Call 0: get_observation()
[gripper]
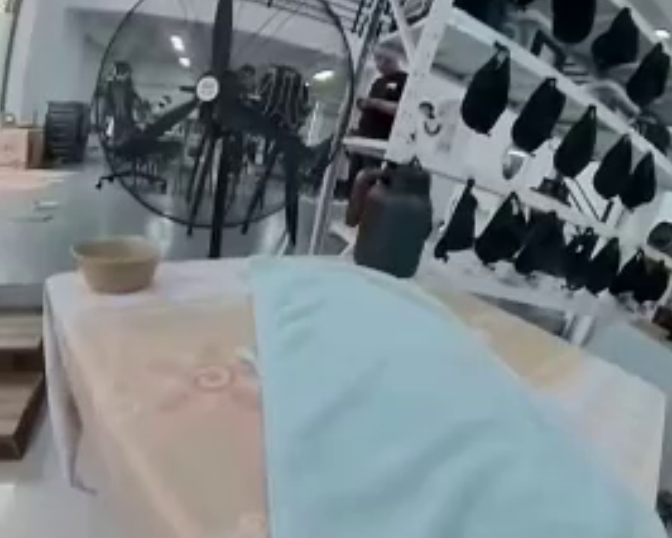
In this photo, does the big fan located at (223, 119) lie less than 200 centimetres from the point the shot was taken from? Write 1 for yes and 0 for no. 1
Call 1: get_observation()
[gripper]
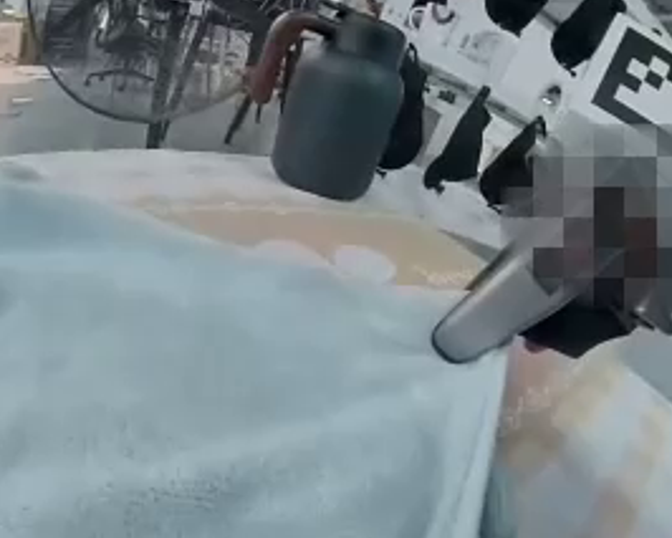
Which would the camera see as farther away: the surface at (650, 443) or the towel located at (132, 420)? The surface at (650, 443).
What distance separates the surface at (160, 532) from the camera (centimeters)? 11.8 centimetres.
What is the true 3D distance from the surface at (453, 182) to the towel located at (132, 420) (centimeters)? 102.1 centimetres.
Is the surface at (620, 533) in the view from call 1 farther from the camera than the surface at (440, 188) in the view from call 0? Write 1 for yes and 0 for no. 0
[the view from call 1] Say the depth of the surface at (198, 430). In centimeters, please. 15.1 centimetres.
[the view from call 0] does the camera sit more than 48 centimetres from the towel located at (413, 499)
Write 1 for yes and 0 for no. 0
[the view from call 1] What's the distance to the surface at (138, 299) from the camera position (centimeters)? 19.6 centimetres.
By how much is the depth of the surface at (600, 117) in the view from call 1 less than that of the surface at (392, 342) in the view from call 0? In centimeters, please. 30.8 centimetres.
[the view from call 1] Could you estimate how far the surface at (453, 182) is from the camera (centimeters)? 104.0 centimetres.
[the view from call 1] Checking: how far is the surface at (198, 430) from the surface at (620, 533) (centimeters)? 23.8 centimetres.
